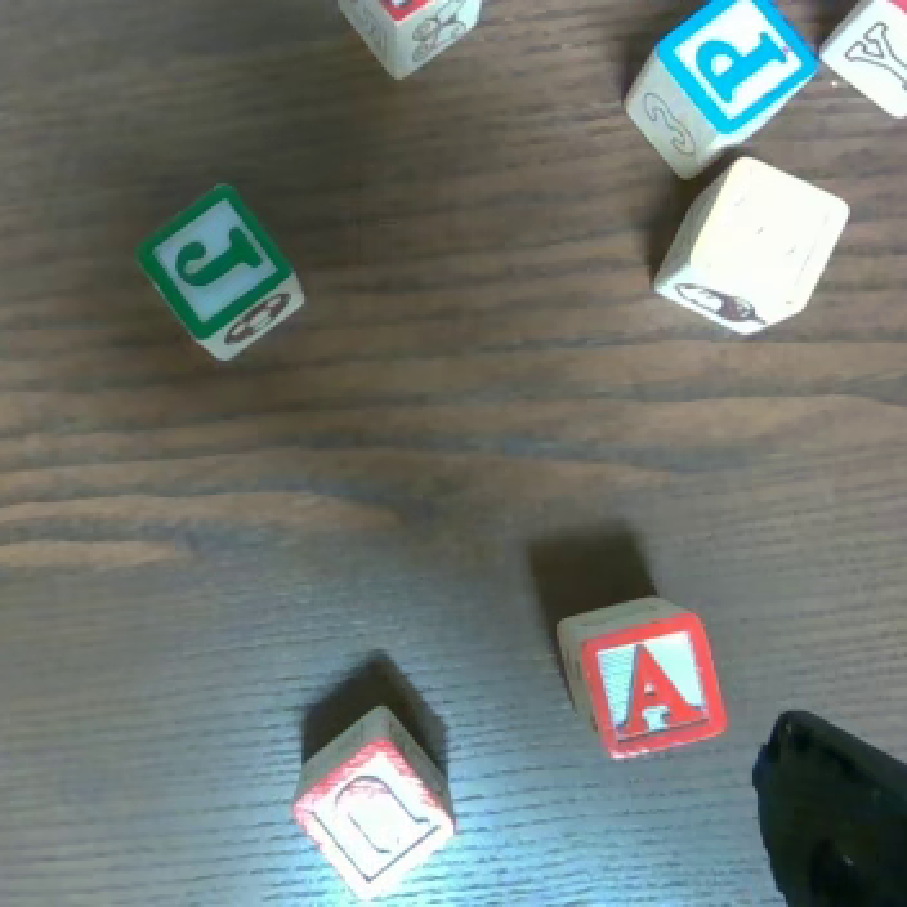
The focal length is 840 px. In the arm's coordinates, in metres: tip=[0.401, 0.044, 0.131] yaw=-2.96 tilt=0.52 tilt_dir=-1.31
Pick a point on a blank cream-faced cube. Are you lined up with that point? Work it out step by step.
Blank cream-faced cube: at (743, 266)
Going straight down, the gripper lands at: (362, 619)
Gap right in the image ≈ 0.092 m
Gap up in the image ≈ 0.090 m
Image right, in the arm's axes = (cos(yaw), sin(yaw)) = (cos(-2.96), sin(-2.96)) = (-0.984, -0.181)
Image up, in the arm's axes = (-sin(yaw), cos(yaw)) = (0.181, -0.984)
Move = gap right · image right + gap up · image up = 0.092 · (-0.984, -0.181) + 0.090 · (0.181, -0.984) = (-0.074, -0.105) m
Goal = tip + move = (0.401, 0.044) + (-0.074, -0.105) = (0.327, -0.061) m
Length of the move = √((-0.074)² + (-0.105)²) = 0.128 m
Lined up (within 0.02 m)? 0.128 ≥ 0.02, so no
